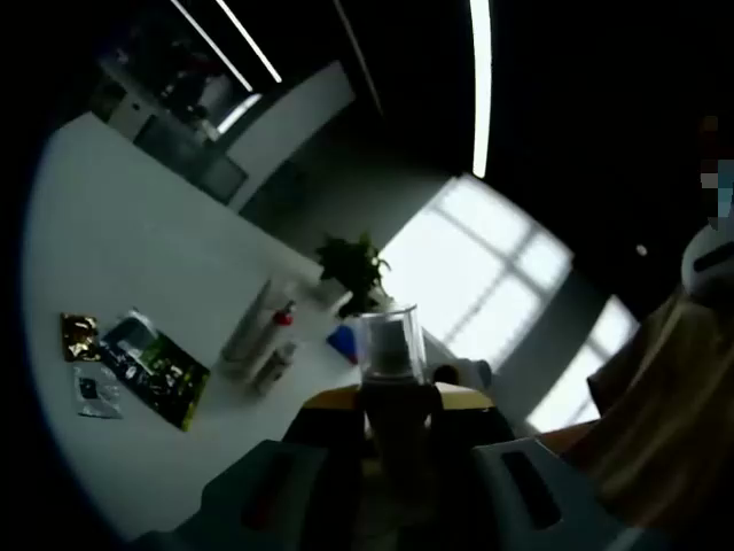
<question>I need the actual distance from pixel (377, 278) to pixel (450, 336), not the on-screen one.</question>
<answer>146 centimetres</answer>
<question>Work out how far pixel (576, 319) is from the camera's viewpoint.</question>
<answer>208 centimetres</answer>
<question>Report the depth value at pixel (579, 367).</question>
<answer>193 centimetres</answer>
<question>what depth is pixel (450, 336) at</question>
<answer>235 centimetres</answer>
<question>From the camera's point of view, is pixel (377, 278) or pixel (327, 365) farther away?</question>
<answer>pixel (377, 278)</answer>
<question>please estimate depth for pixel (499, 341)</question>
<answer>223 centimetres</answer>
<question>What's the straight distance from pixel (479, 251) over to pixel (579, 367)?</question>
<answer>175 centimetres</answer>
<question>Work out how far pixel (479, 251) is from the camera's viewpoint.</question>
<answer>247 centimetres</answer>
